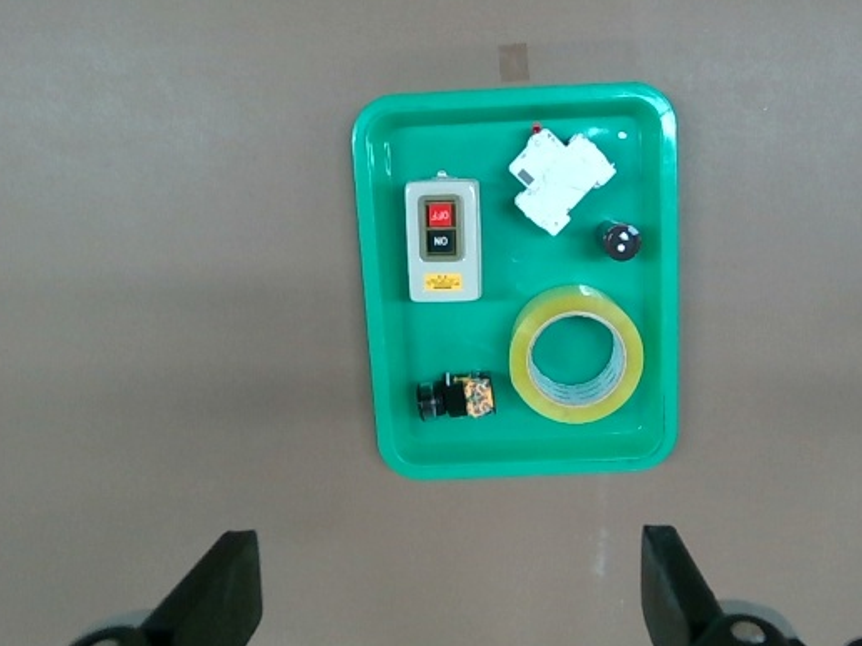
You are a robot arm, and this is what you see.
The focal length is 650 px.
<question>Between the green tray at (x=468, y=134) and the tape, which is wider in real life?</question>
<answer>green tray</answer>
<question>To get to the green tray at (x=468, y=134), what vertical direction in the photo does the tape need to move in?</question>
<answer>up</answer>
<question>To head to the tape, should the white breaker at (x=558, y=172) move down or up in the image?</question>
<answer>down</answer>
